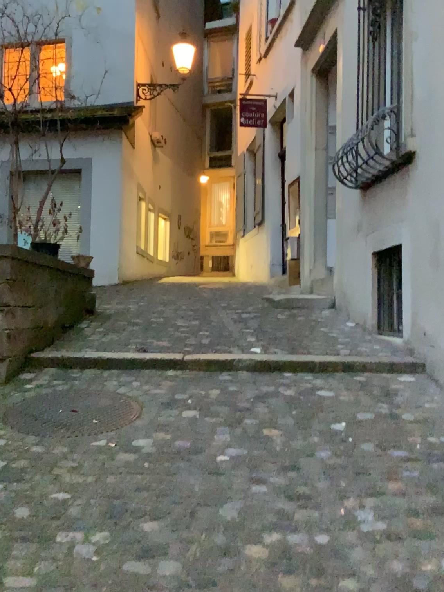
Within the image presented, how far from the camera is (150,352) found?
4.57 m

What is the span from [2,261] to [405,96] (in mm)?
3162

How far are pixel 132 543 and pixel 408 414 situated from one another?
1.97 meters

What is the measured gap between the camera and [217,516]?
245 cm

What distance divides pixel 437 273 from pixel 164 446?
2.19m

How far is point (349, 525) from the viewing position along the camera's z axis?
2.43 meters

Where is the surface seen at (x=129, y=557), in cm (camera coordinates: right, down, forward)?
(-31, 89, 215)

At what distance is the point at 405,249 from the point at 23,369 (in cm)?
298

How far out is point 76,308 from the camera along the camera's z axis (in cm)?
501

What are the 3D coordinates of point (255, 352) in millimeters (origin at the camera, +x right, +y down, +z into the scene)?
(254, 422, 4697)

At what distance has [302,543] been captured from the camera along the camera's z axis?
2303 mm

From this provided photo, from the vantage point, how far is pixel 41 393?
12.2 ft

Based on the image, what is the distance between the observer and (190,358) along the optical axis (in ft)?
14.8

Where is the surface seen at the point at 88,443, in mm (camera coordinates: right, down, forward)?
(-646, 711, 3061)

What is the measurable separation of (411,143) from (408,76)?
52 centimetres

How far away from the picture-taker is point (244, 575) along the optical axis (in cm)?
210

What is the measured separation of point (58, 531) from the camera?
7.49 ft
